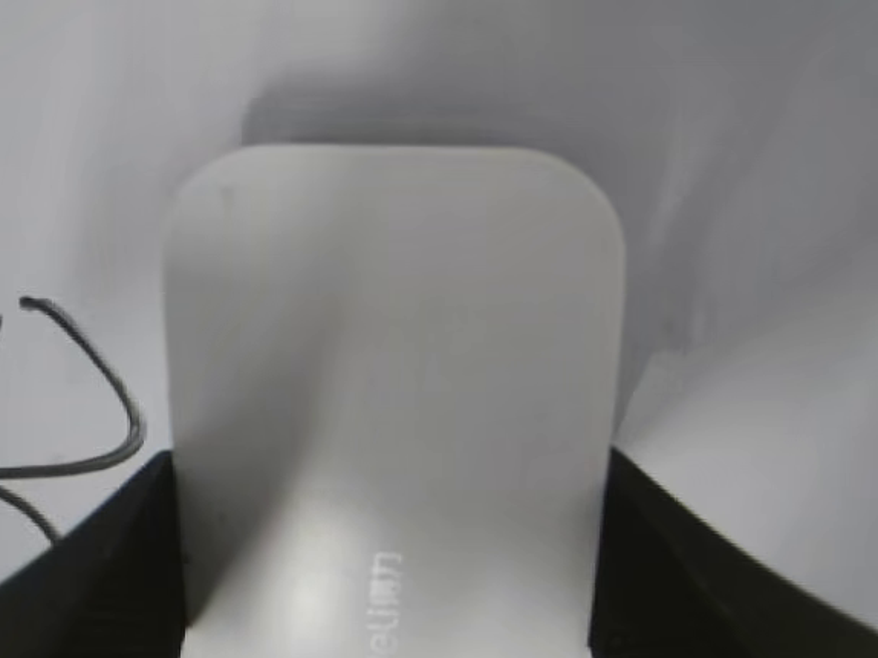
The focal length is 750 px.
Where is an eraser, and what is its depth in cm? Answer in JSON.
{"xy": [390, 352], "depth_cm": 9.9}
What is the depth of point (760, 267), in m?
0.12
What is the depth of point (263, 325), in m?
0.10
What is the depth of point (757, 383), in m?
0.13
